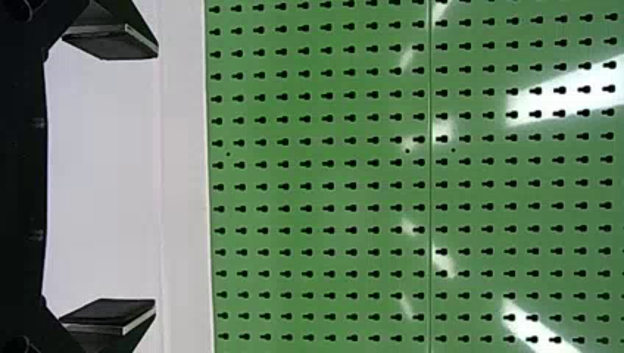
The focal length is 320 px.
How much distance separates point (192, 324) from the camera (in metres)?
0.655

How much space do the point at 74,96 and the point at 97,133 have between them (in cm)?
5.0

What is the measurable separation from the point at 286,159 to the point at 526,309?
63.4 centimetres

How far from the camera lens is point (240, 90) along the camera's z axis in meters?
0.714

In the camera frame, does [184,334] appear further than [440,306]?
No

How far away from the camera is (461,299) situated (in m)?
0.710

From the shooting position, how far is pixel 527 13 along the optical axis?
26.42 inches

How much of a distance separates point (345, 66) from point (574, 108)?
1.647 ft

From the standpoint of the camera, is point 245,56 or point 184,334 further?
point 245,56

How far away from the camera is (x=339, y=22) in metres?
0.694

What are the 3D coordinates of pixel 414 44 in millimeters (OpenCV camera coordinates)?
(219, -293, 688)

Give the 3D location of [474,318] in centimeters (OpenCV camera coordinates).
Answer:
(36.3, 31.4, 71.0)

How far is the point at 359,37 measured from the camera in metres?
0.693

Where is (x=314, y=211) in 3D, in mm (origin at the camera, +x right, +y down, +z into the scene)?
(1, 71, 719)

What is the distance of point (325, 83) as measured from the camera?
0.703 meters

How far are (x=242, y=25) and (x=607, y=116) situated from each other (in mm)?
817

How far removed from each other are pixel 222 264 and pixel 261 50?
0.495 m

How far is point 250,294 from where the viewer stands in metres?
0.735

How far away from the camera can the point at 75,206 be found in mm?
375

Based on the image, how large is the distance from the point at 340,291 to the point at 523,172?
0.482 metres
